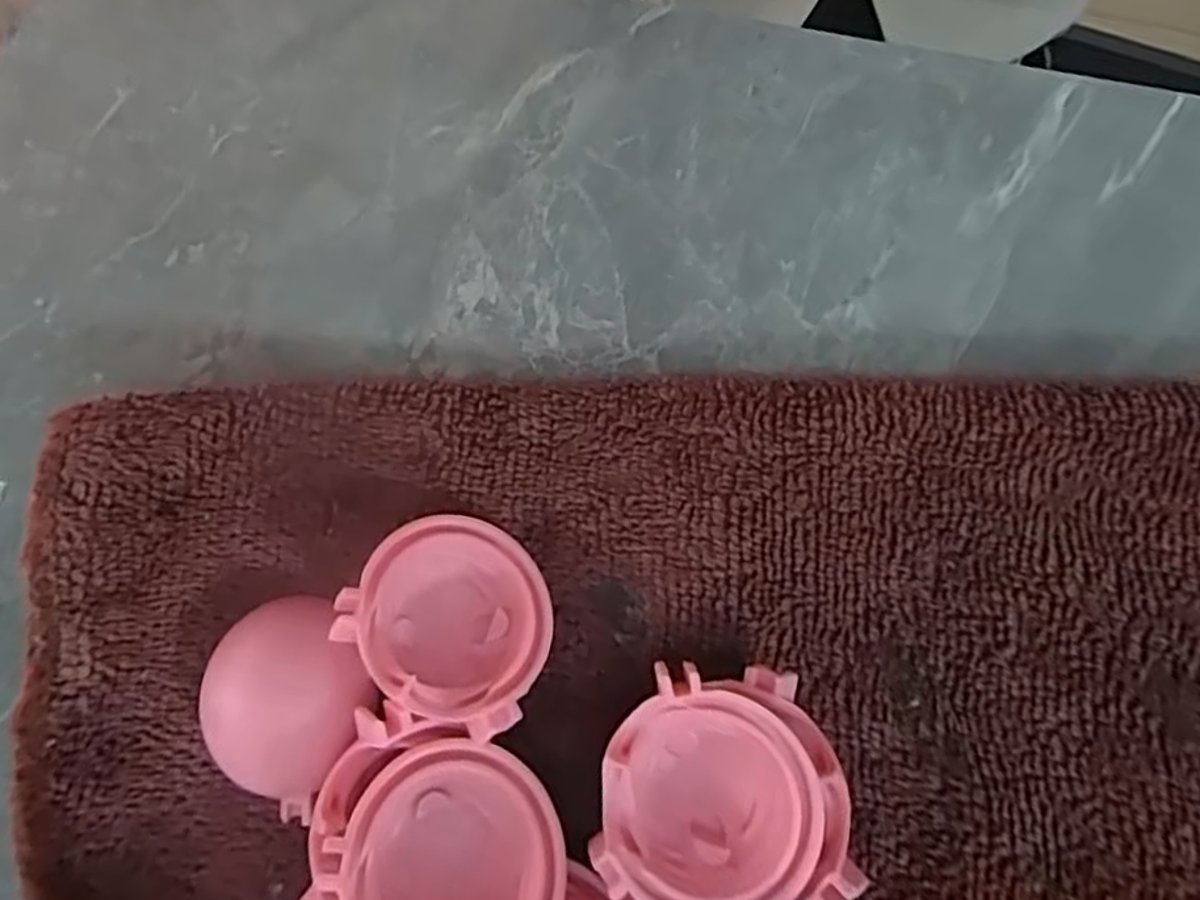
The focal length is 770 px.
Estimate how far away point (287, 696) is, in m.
0.114
